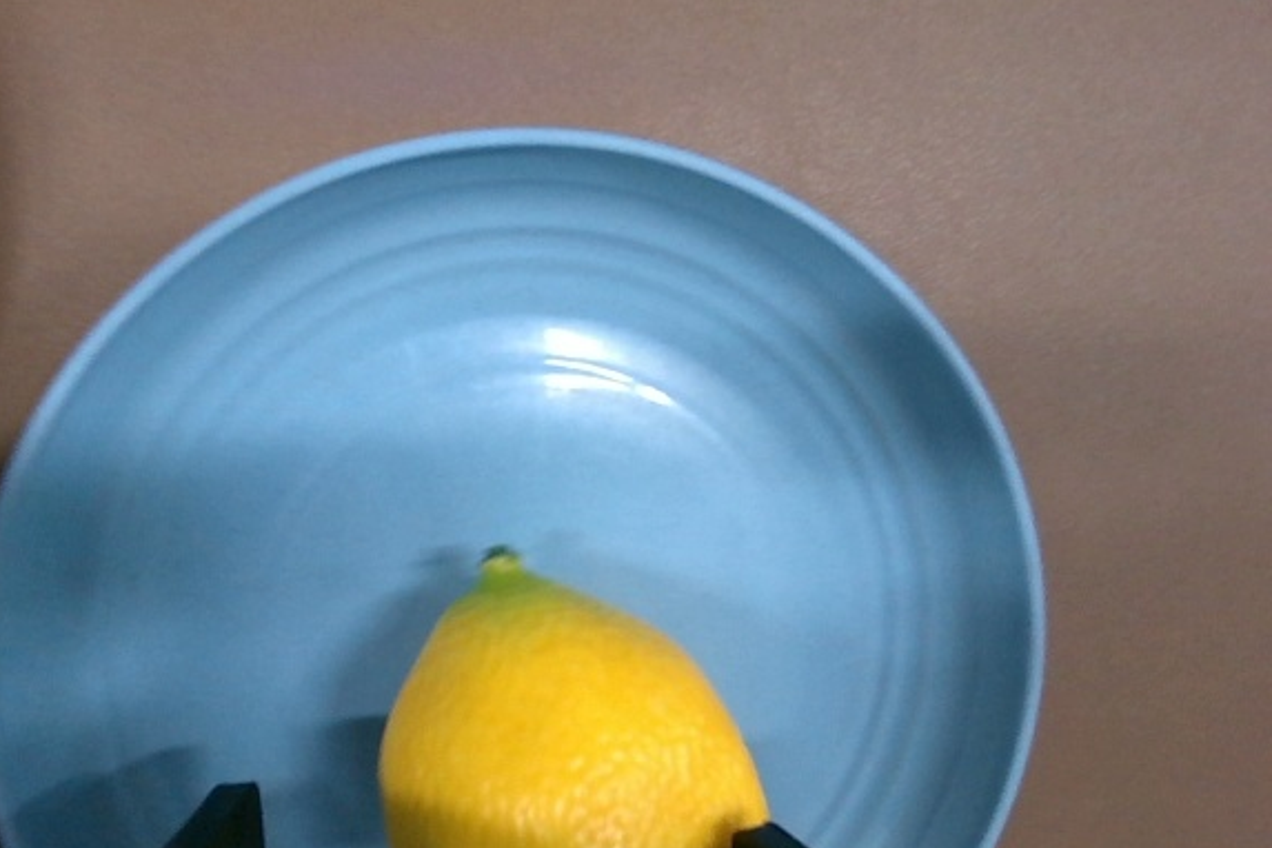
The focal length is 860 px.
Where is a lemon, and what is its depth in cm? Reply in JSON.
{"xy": [576, 800], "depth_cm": 12.7}
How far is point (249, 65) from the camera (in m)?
0.157
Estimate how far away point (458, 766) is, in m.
0.133
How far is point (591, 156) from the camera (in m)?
0.154
